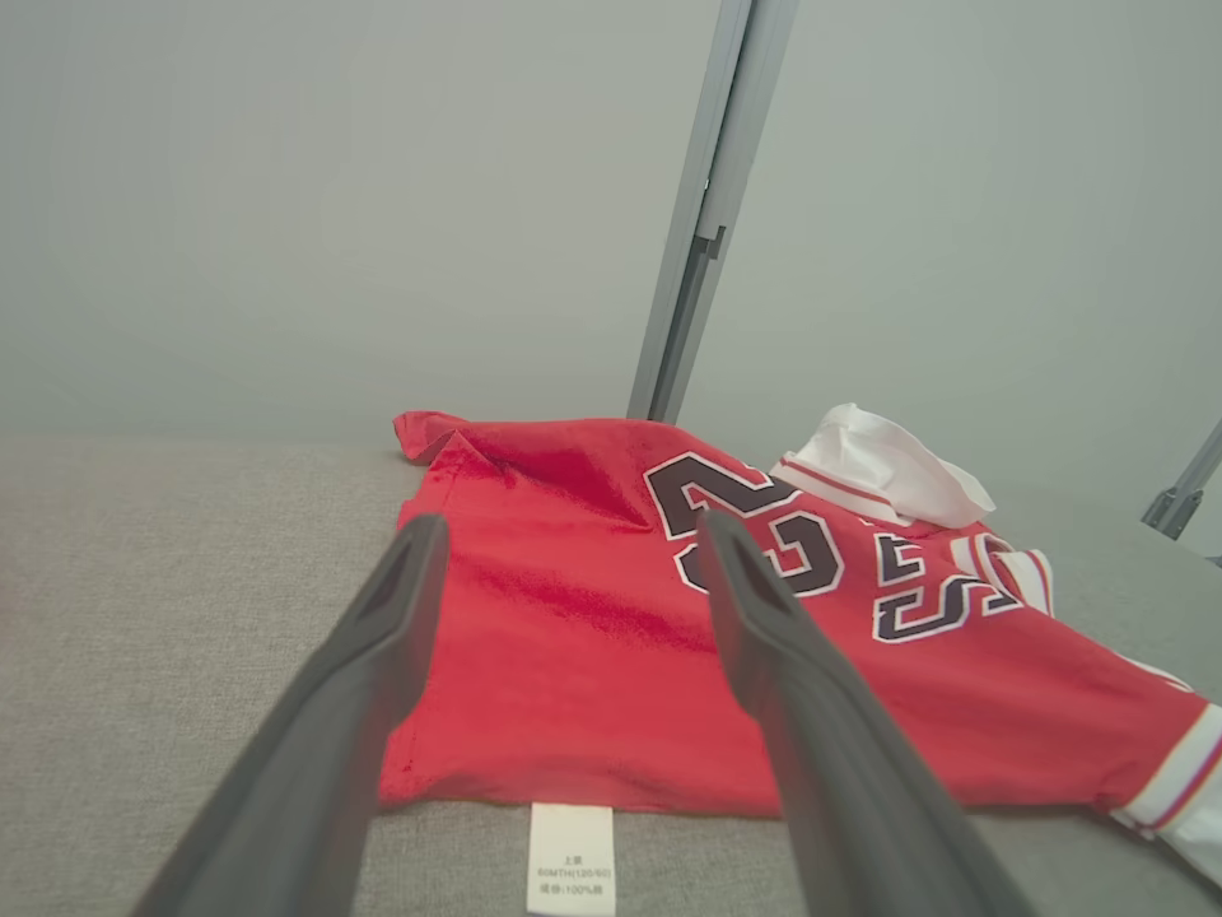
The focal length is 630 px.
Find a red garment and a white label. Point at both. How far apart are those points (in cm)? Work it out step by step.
Red garment: pixel (575, 711), depth ≈ 22.3 cm
White label: pixel (569, 870), depth ≈ 18.2 cm
Gap across the image ≈ 3.3 cm
Depth gap = 22.3 - 18.2 = 4.1 cm
Straight-line distance = sqrt(gap across the image^2 + depth gap^2) = sqrt(3.3^2 + 4.1^2) = 5.3 cm
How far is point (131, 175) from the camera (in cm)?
50.4
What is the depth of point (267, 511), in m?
0.308
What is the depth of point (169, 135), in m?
0.498
